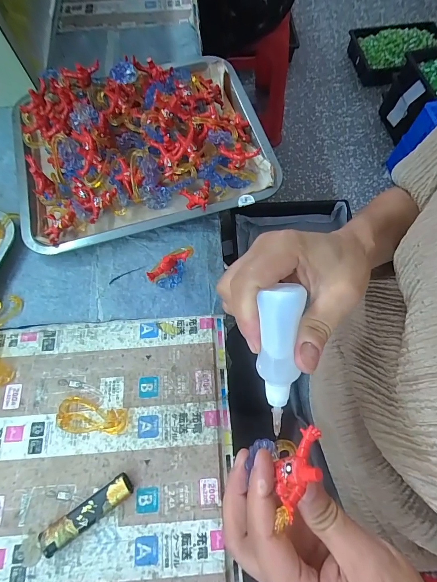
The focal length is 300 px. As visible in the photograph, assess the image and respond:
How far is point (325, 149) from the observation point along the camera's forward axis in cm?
129.0

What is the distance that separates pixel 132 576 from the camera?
0.256m

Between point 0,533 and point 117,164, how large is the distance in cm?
38.3

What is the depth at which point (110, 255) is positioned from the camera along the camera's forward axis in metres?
0.358

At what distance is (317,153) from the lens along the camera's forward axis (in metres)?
1.282

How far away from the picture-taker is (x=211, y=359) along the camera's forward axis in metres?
0.319

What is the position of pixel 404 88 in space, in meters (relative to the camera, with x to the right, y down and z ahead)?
(0.739, -0.807, 1.192)

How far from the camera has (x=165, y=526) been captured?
0.883 ft

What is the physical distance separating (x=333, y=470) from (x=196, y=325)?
0.240 meters

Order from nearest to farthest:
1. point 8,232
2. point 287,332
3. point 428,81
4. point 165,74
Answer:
point 287,332
point 8,232
point 165,74
point 428,81

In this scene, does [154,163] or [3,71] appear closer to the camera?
[154,163]

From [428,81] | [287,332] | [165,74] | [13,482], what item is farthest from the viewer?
[428,81]

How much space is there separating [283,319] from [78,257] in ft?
0.904

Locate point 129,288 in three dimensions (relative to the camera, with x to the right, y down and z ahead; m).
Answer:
(-0.100, -0.003, 0.343)

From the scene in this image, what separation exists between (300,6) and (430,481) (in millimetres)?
2126

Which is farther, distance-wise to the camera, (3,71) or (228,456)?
(3,71)

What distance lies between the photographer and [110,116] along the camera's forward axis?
36.2cm

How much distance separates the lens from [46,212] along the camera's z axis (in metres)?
0.362

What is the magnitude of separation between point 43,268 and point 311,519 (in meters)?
0.350

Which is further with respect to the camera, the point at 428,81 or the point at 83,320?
the point at 428,81

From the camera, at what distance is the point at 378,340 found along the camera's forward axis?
0.303 metres

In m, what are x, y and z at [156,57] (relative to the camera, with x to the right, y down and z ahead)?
(-0.099, -0.373, 0.479)

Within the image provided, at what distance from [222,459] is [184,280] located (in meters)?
0.185
